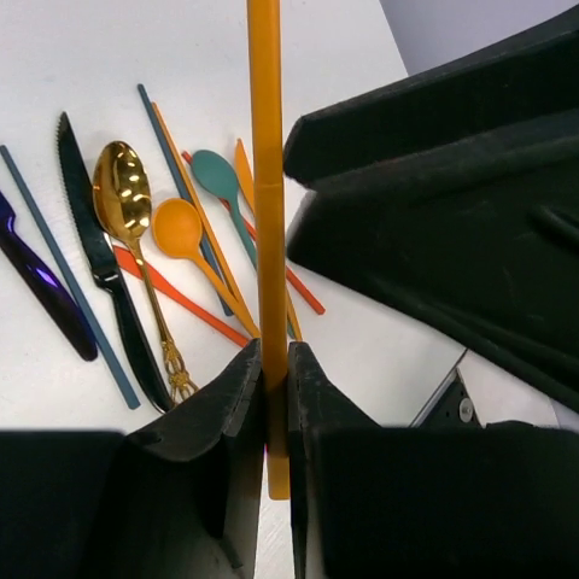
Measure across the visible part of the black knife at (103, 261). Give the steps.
Actual size ≈ 19.2 cm
Endpoints: (58, 136), (157, 407)
Size in the image = √((157 − 58)² + (407 − 136)²) = 289 px
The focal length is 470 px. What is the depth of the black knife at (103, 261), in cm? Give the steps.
Depth = focal length × actual size ÷ size in the image = 470 × 19.2 ÷ 289 = 31.2 cm
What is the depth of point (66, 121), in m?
0.307
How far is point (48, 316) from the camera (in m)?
0.294
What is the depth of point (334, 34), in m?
0.492
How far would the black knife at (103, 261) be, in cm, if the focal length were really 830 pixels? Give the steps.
Depth = focal length × actual size ÷ size in the image = 830 × 19.2 ÷ 289 = 55.1 cm
